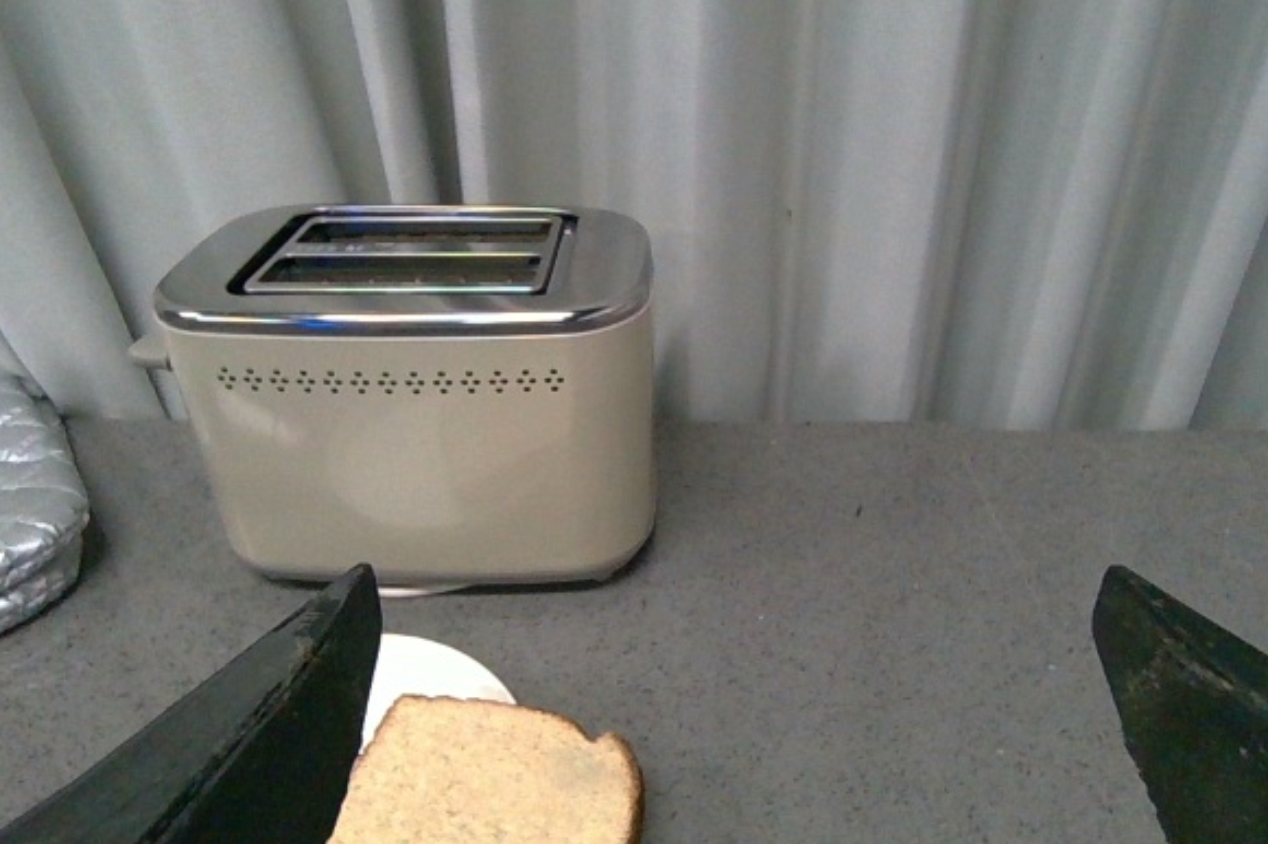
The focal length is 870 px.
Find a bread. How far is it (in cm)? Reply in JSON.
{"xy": [479, 803], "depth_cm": 36.0}
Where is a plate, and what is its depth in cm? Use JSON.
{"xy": [412, 665], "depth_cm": 44.0}
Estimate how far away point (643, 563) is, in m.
0.53
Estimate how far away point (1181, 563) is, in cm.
52.3
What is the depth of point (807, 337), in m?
0.68
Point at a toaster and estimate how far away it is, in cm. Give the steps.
Position in the image: (416, 383)
Edges: (184, 397), (652, 397)
Span in the image = 652 - 184 = 468 px
Physical span ≈ 23.7 cm
Depth = focal length × physical span / span in the image = 870 × 23.7 / 468 = 44.1 cm
